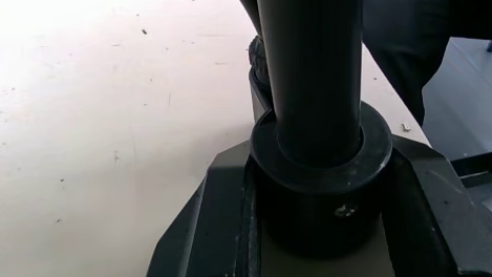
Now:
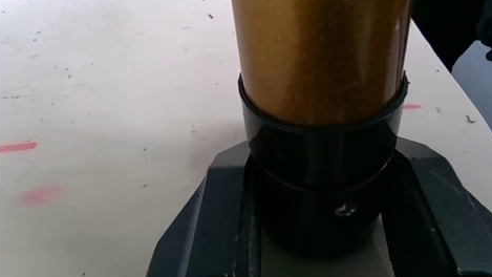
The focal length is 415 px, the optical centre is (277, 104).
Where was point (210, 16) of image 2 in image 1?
[143, 31]
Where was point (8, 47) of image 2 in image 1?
out of view
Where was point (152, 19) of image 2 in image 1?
[81, 38]
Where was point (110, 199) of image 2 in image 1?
[21, 238]
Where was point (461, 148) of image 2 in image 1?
hidden
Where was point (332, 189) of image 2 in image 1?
on the gripper
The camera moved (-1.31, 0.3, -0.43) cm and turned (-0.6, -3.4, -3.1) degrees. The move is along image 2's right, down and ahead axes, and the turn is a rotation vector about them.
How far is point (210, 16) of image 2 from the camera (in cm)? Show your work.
Match in image 1: (143, 31)
Lens distortion: small
Without the rotation = (143, 31) rotated by (0.6, 3.4, 3.1) degrees = (174, 21)
Disparity in x = 174 - 210 = -36 px
Pixels from centre = 174 - 277 = -103 px
Depth = (focal length * move right - pixels from centre * move ahead) / disparity = (415 * (-1.31) - (-103) * (-0.43)) / (-36) = (-543.65 - 44.29) / (-36) = -587.94 / (-36) = 16.3 cm
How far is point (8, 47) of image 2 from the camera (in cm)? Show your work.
Match in image 1: out of view, so can't triangulate
Depth by eye ~ 14.4 cm
